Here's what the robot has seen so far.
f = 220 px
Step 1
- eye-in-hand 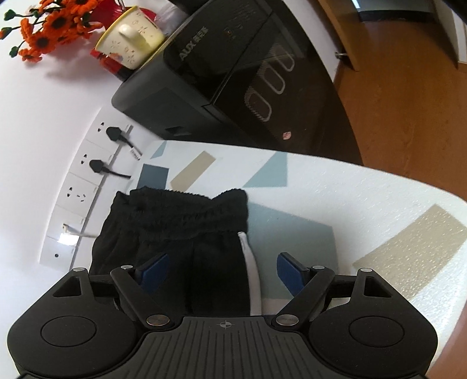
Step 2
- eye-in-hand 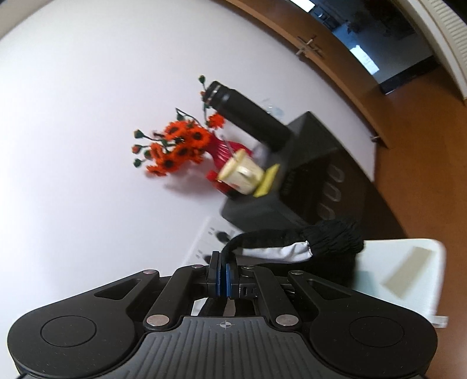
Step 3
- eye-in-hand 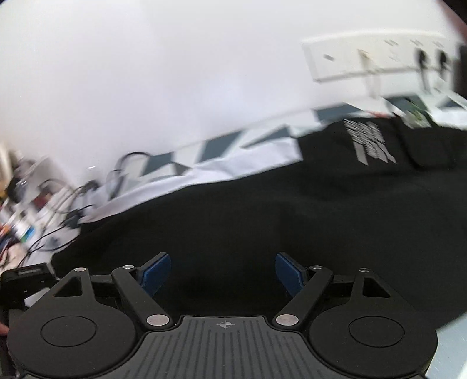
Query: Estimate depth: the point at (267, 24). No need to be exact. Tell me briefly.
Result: Around 336 millimetres.
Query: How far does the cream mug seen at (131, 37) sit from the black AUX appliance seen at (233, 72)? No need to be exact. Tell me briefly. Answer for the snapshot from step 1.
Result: Around 155 millimetres, point to point.
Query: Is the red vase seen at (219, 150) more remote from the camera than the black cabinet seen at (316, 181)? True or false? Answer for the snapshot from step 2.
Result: true
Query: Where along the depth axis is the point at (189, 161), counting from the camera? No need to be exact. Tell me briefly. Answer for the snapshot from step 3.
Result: The point at (189, 161) sits about 478 millimetres away.
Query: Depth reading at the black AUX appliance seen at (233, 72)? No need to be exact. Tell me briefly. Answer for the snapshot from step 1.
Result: 263 millimetres from the camera.
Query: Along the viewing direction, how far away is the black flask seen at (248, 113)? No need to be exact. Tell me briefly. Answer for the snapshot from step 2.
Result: Its depth is about 527 millimetres.
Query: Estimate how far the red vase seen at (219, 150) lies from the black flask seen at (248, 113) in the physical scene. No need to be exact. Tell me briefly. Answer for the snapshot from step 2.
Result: The distance is about 140 millimetres.
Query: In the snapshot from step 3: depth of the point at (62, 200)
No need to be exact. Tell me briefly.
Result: Maybe 637 millimetres.
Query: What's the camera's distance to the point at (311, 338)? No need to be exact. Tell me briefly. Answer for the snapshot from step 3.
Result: About 46 millimetres.
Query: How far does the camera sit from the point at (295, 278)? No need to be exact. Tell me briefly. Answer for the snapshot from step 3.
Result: 98 millimetres or so.
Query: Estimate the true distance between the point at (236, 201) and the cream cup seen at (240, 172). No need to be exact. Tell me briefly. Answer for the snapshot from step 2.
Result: Just about 121 millimetres.
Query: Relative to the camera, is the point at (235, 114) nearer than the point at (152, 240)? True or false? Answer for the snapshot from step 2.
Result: true
